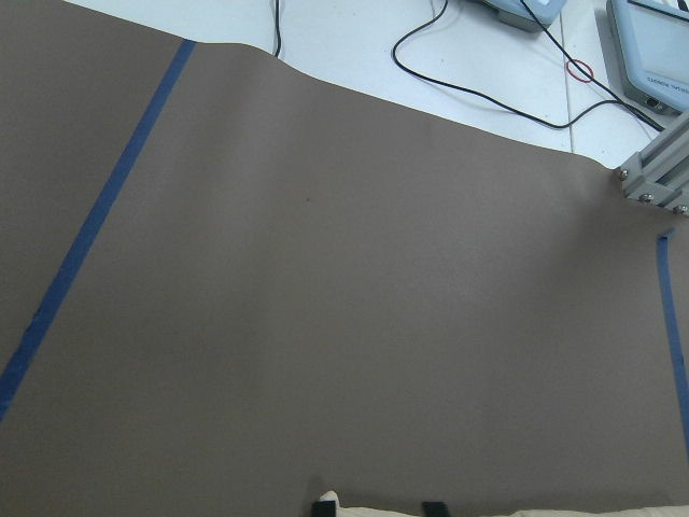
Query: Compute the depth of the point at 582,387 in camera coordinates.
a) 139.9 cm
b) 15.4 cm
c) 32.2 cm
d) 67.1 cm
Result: c) 32.2 cm
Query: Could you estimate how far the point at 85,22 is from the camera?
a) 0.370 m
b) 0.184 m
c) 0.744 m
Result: a) 0.370 m
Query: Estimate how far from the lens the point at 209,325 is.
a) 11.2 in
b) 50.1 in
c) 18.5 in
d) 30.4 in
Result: a) 11.2 in
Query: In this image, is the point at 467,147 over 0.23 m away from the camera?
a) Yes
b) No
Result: a) Yes
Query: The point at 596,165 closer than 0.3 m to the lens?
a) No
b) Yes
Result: a) No
